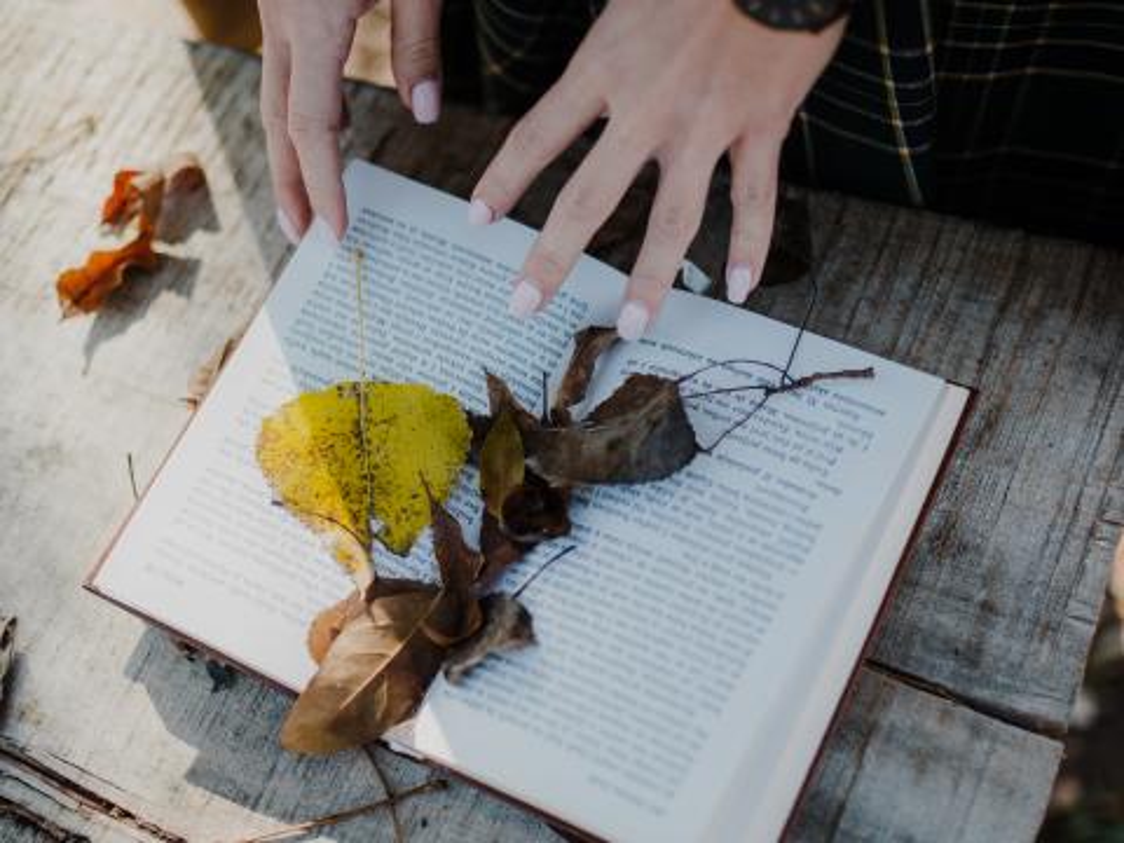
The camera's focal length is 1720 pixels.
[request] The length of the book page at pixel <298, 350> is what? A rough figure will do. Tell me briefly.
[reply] 203 mm.
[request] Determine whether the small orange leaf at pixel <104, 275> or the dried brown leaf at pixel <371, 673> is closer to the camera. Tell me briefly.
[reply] That's the dried brown leaf.
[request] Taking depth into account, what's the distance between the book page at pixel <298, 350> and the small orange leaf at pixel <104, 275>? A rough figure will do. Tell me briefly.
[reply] My estimate is 115 mm.
